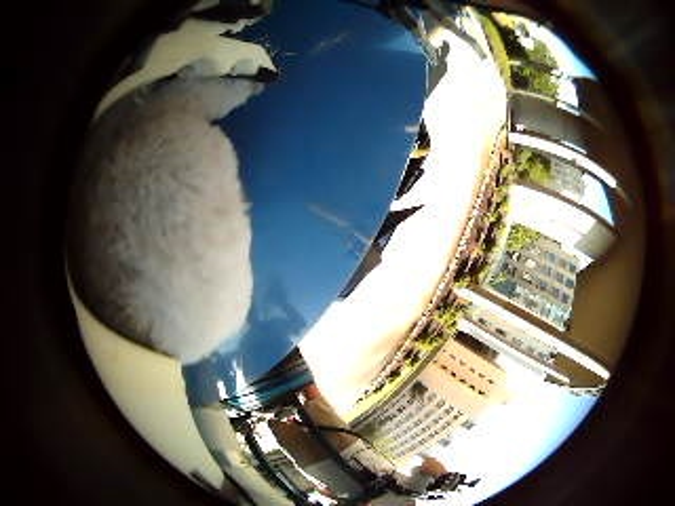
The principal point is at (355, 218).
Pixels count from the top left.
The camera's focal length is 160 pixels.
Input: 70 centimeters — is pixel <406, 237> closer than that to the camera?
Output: nope
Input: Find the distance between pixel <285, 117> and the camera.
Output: around 8.7 centimeters
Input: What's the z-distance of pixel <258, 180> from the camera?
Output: around 9.3 centimeters
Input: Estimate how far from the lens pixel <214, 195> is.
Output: around 7.8 centimeters
